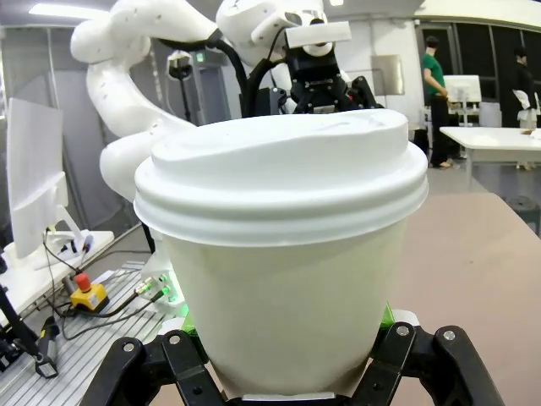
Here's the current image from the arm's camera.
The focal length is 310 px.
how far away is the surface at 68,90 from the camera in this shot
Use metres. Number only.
2.990
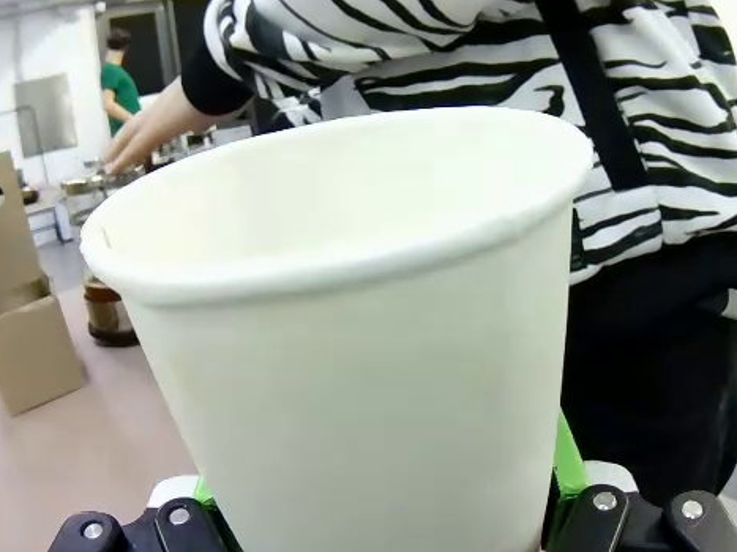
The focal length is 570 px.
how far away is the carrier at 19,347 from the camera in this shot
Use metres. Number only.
0.435
